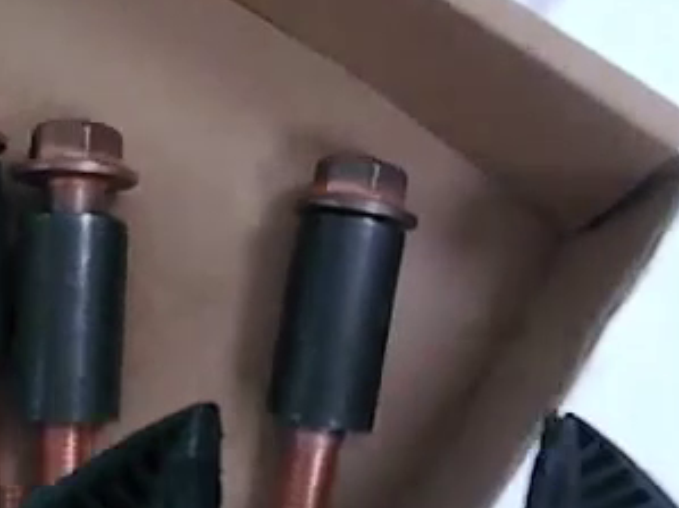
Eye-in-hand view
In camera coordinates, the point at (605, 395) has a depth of 16.8 cm.
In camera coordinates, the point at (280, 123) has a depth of 17.2 cm.
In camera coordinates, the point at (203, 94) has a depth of 17.2 cm.
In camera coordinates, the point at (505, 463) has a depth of 13.8 cm.
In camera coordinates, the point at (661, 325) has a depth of 17.0 cm.
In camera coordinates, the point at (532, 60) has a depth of 13.5 cm.
